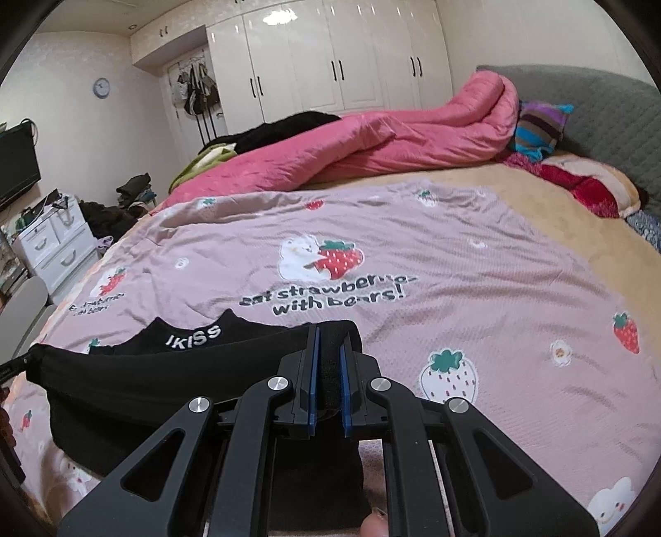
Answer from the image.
**Tell me the distance from the viewpoint to the blanket at pixel (475, 298).
(1) 0.454 metres (2) 0.282 metres (3) 0.175 metres**
(2)

**Camera distance of the surface at (503, 310)?
(1) 0.255 metres (2) 0.398 metres (3) 0.620 metres**
(1)

**the rolled pink quilt at pixel (371, 144) further than 1 metre from cam
(1) No (2) Yes**
(1)

**Compute the depth of the surface at (307, 483) in camera coordinates.
(1) 0.076 metres (2) 0.151 metres**
(2)

**How far from the camera would you say the surface at (391, 212) is?
(1) 0.992 metres (2) 0.524 metres**
(2)

**I want to know how far the surface at (357, 139) is from the camera.
(1) 3.398 metres (2) 1.258 metres (3) 2.068 metres (4) 0.765 metres**
(4)

